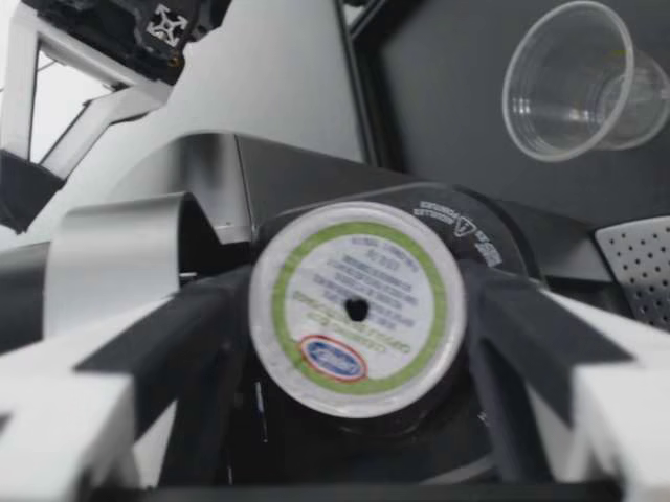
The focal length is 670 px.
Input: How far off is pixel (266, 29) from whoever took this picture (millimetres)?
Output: 791 millimetres.
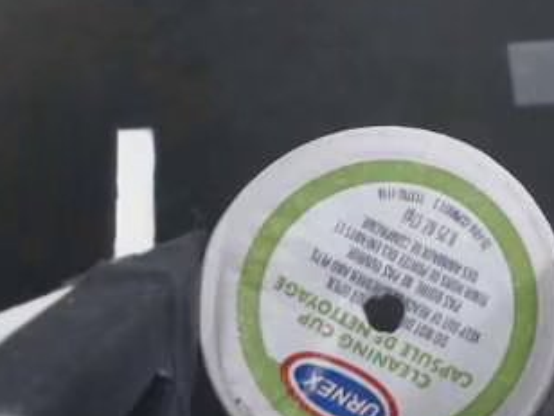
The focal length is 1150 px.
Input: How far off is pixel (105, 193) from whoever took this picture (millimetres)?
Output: 289 millimetres.
